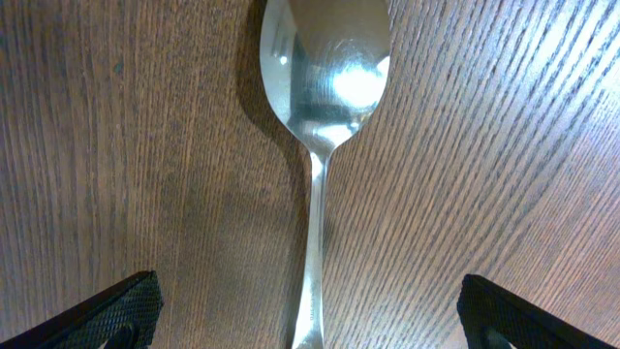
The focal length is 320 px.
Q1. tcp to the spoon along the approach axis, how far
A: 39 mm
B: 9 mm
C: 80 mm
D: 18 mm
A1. A

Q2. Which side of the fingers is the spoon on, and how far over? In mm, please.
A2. Right by 5 mm.

